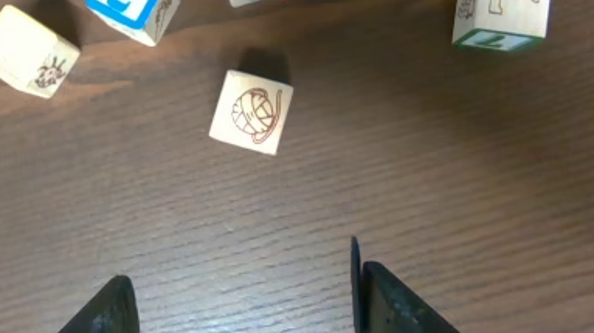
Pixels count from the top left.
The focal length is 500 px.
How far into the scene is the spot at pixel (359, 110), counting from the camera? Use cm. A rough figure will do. Estimated at 25 centimeters.
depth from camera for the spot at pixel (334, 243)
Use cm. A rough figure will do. The depth is 25 centimeters.
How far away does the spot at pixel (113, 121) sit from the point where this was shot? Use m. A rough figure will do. It's roughly 0.24 meters from the lens.
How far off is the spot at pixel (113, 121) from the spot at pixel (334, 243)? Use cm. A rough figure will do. Straight line: 12 centimeters.
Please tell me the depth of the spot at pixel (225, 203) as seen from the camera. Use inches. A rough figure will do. Its depth is about 10 inches.
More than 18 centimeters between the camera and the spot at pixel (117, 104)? yes
